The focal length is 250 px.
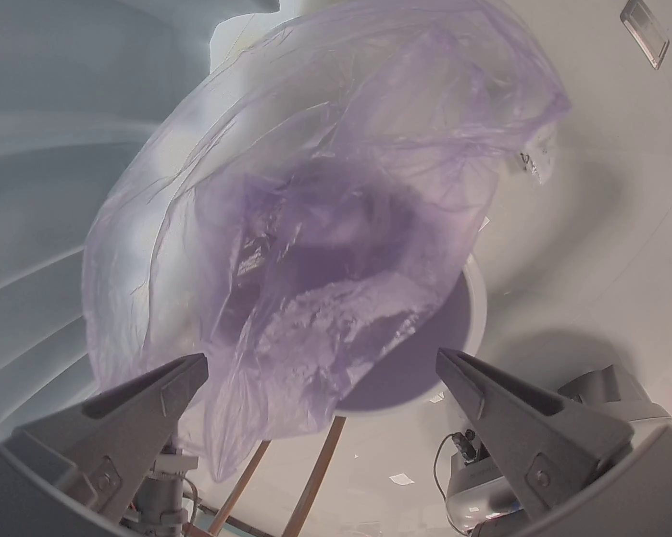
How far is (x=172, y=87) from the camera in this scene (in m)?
0.224

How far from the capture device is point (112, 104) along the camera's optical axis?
0.158 meters

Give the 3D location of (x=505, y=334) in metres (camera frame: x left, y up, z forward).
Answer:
(-0.323, -0.132, 0.421)

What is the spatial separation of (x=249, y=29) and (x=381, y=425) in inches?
35.43

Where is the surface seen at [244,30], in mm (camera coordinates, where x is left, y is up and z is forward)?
(143, 374, 272)

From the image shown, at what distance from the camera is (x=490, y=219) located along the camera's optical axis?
354mm

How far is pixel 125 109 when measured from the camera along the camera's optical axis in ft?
0.578

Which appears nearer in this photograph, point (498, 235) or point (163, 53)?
point (163, 53)

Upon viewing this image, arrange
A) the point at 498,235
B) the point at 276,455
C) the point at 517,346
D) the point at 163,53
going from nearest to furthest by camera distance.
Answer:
the point at 163,53 → the point at 498,235 → the point at 517,346 → the point at 276,455

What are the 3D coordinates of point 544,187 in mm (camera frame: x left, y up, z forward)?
(-323, 115, 300)

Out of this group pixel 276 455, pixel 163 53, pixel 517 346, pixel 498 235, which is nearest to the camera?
pixel 163 53

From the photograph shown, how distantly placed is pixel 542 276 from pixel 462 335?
317mm

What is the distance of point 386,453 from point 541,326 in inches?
22.54

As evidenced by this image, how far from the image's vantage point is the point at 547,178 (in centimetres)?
27.1

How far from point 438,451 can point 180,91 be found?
3.244 ft

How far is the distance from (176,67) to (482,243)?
1.668 ft

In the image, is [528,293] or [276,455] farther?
[276,455]

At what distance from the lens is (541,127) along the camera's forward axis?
226 mm

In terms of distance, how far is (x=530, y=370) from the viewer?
0.444m

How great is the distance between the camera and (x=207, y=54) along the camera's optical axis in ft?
0.842

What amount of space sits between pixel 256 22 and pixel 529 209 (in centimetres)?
52.1

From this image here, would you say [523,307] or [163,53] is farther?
[523,307]

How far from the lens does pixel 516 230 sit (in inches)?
13.35
